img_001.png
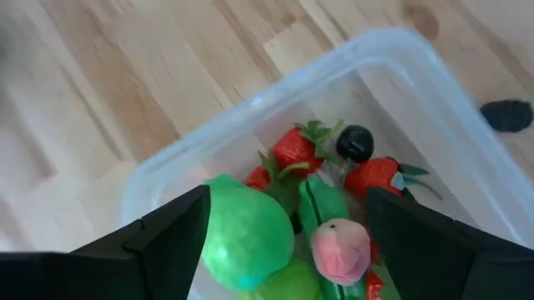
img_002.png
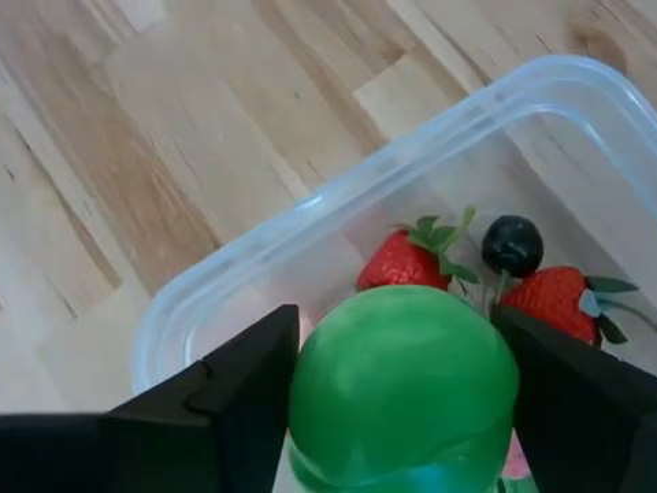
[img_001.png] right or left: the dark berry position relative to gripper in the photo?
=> right
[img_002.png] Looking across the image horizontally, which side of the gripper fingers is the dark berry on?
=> right
